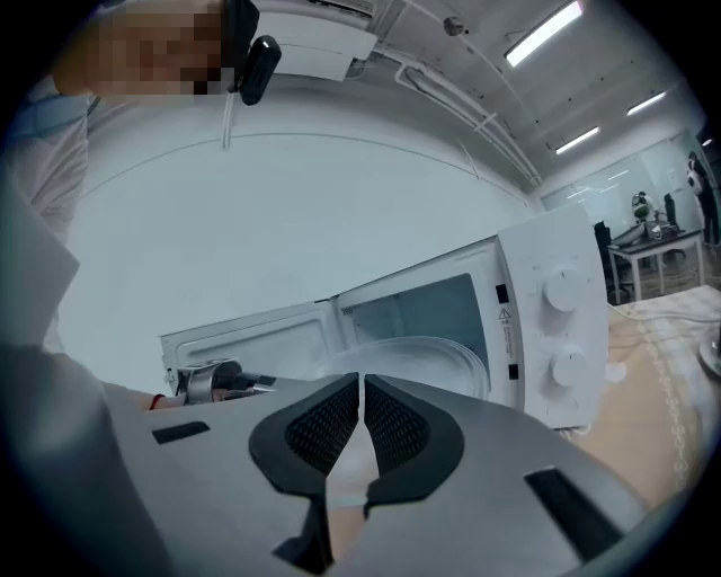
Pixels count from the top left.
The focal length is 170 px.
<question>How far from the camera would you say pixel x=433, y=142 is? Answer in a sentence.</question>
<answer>Pixel x=433, y=142 appears at a camera distance of 152.1 centimeters.</answer>
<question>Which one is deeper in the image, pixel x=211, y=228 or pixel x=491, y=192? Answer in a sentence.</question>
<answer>In this photo, of pixel x=491, y=192 and pixel x=211, y=228, the more distant one is pixel x=491, y=192.</answer>
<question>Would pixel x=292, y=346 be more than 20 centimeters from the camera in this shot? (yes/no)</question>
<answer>Yes.</answer>
